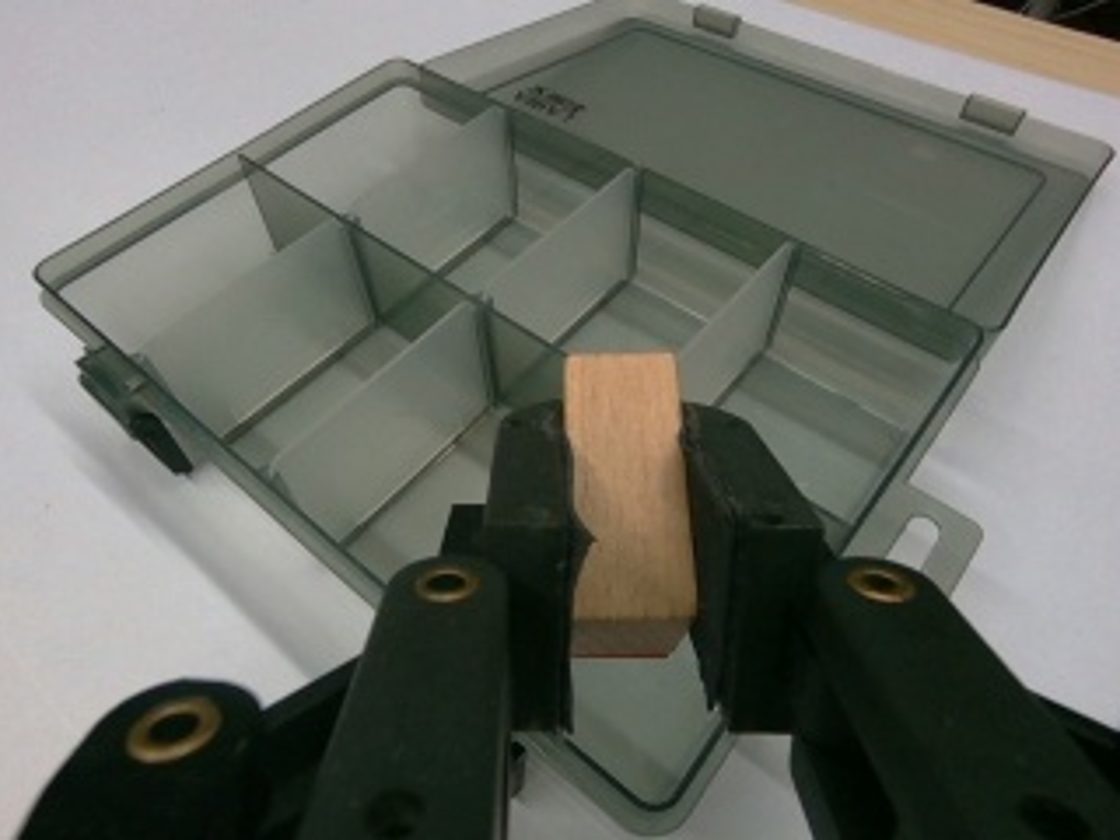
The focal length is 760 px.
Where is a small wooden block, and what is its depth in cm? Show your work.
Position in the image: (624, 502)
Endpoints: (625, 353), (634, 657)
Span in the image = sqrt((634 - 625)**2 + (657 - 353)**2) = 304 px
True span ~ 3.6 cm
Depth = focal length * true span / span in the image = 760 * 3.6 / 304 = 9.0 cm
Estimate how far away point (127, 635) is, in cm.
17.7
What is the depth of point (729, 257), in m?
0.220
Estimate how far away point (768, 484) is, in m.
0.078
